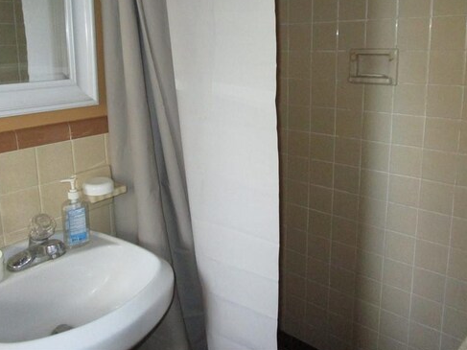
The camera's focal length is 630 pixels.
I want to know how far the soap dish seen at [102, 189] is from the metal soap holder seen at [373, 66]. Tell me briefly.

approx 103 centimeters

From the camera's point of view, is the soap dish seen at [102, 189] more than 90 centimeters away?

yes

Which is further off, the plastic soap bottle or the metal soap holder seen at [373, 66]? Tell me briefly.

The metal soap holder.

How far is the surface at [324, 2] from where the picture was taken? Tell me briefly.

219 centimeters from the camera.

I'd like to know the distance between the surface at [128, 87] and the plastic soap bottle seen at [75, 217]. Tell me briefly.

approx 34 centimeters

